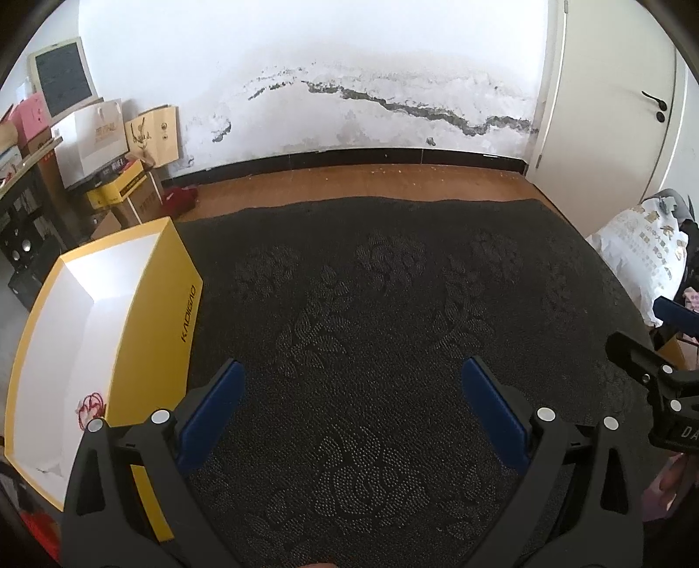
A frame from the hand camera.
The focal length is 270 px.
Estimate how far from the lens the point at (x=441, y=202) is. 17.0 in
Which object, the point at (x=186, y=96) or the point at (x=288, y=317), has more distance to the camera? the point at (x=186, y=96)
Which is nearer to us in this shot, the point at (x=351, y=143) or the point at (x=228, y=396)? the point at (x=228, y=396)
